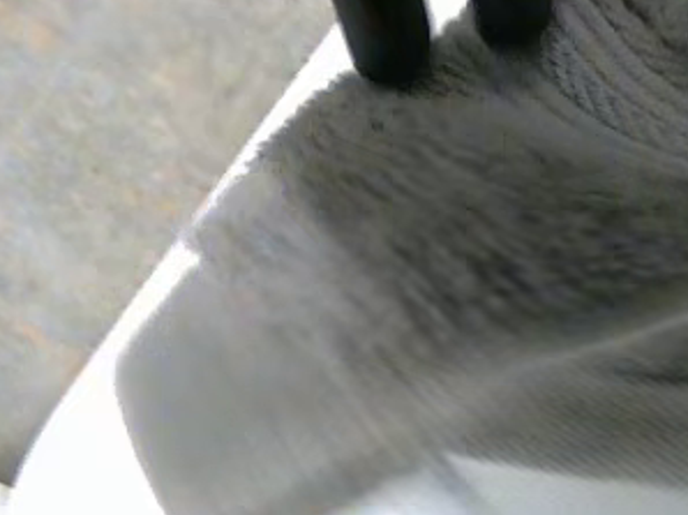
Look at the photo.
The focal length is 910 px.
Please report the distance between the lens and the spot at pixel (x=172, y=160). Tell me briefly.
0.61 m.

between the spot at pixel (x=125, y=299) and the spot at pixel (x=72, y=488) which is further from camera
Tell me briefly.
Farther: the spot at pixel (x=125, y=299)

Please report the distance between the lens and the spot at pixel (x=204, y=5). Tell me briefly.
Estimated at 0.58 m.

Tell me the distance from the viewpoint to the spot at pixel (x=100, y=165). Tell me briefly.
Estimated at 0.60 m.

Estimate the camera's range to the spot at pixel (x=252, y=123). Tell me briefly.
0.61 m, roughly.

The spot at pixel (x=139, y=269) is less than 0.84 m from camera, true? Write 1 for yes and 0 for no.
1

If you stretched a string from the spot at pixel (x=100, y=165) straight to the spot at pixel (x=72, y=488), how long would it be? Tell me briefly.
Looks like 0.20 m.

